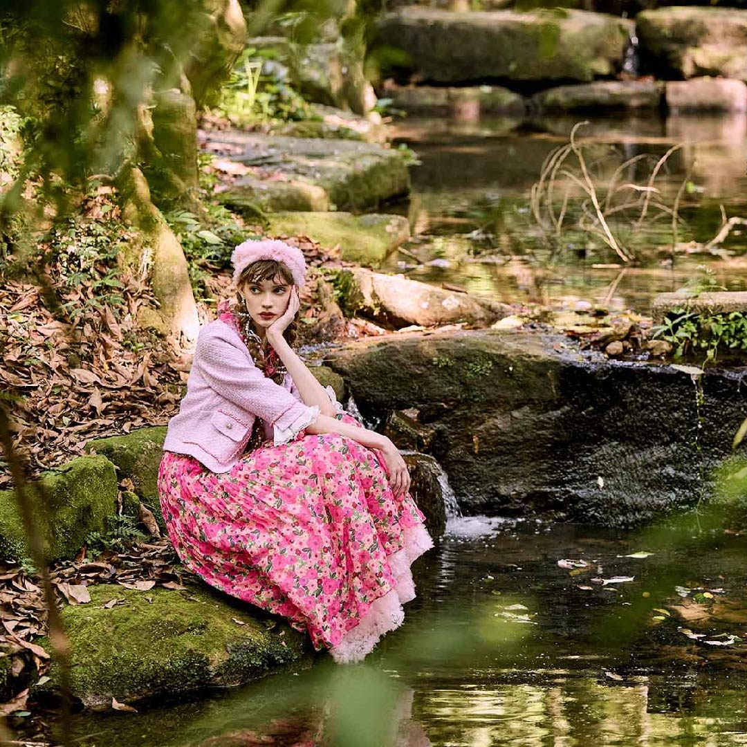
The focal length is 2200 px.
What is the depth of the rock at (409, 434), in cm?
1160.3
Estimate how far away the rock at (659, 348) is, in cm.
1192.1
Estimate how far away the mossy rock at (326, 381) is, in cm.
1171.7
